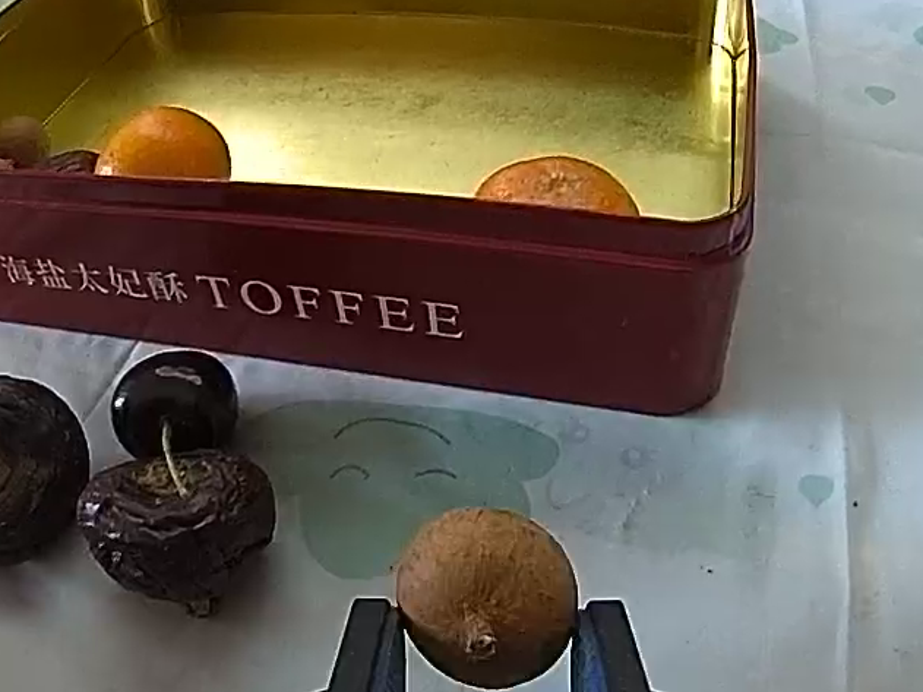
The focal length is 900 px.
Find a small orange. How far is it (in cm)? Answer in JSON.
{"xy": [161, 142], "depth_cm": 21.9}
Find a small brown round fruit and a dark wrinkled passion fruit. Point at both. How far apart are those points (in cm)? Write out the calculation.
Small brown round fruit: at (486, 591), depth ≈ 11.3 cm
Dark wrinkled passion fruit: at (6, 458), depth ≈ 16.5 cm
Gap across the image ≈ 9.9 cm
Depth gap = 16.5 − 11.3 = 5.2 cm
Straight-line distance = √(gap across the image² + depth gap²) = √(9.9² + 5.2²) = 11.2 cm
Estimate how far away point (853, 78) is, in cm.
28.6
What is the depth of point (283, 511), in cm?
18.1
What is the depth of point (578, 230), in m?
0.16
